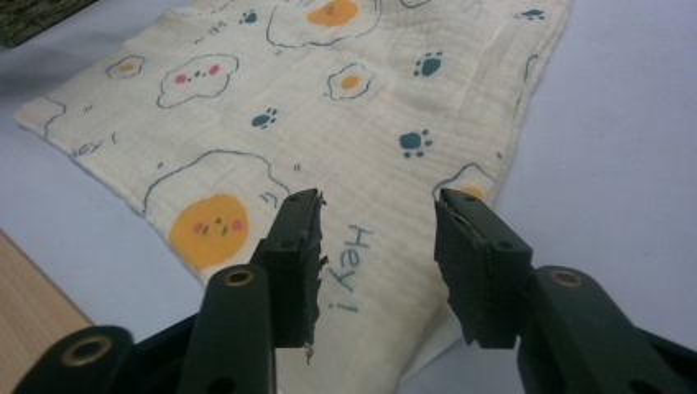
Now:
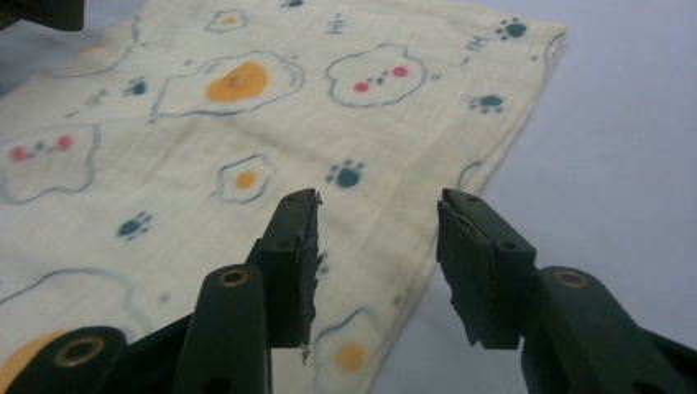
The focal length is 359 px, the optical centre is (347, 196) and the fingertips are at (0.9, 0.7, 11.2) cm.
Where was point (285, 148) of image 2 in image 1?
[379, 59]
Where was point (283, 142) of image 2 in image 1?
[377, 54]
